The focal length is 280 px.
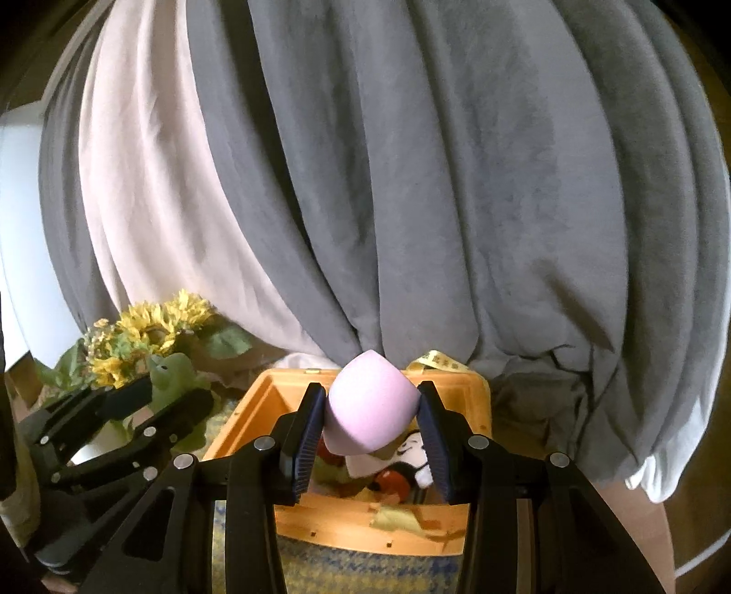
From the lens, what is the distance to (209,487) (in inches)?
2.31

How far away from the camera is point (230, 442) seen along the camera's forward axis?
0.867ft

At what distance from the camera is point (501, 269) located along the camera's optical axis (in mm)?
307

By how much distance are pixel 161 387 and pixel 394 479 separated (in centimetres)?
23.8

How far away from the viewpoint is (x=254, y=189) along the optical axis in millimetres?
311

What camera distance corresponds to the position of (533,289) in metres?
0.286

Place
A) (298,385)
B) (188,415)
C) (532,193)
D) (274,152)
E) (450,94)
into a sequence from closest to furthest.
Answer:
(188,415)
(532,193)
(450,94)
(274,152)
(298,385)

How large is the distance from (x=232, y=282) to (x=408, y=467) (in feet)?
1.319

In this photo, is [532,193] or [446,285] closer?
[532,193]

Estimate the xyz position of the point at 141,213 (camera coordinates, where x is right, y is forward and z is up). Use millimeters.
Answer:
(-434, 374, 189)

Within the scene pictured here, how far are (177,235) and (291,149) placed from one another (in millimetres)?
269

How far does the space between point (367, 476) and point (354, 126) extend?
40.8 centimetres

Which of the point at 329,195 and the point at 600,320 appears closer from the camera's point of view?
the point at 600,320

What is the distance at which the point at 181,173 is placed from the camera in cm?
35.1

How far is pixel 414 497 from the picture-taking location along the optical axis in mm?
249

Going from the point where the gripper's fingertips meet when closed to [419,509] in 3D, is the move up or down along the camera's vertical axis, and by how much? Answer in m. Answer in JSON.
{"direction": "down", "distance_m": 0.112}

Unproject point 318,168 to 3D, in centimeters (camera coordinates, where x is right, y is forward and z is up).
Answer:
(-6.2, 29.6, 17.0)

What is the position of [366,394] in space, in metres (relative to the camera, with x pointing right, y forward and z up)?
(-0.002, 0.102, -0.030)

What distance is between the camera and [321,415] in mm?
106

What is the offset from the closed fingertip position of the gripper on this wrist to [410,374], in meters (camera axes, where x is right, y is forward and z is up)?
(0.046, 0.203, -0.037)

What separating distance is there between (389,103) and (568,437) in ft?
1.596

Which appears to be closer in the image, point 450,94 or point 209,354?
point 450,94

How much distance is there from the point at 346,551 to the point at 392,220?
386mm

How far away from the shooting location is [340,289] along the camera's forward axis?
1.250 ft

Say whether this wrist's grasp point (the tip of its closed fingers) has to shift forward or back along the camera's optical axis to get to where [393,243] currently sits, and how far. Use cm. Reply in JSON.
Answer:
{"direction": "forward", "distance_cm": 17.5}

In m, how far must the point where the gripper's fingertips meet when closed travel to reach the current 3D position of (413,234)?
0.205

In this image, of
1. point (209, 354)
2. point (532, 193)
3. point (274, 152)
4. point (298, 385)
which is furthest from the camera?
point (209, 354)
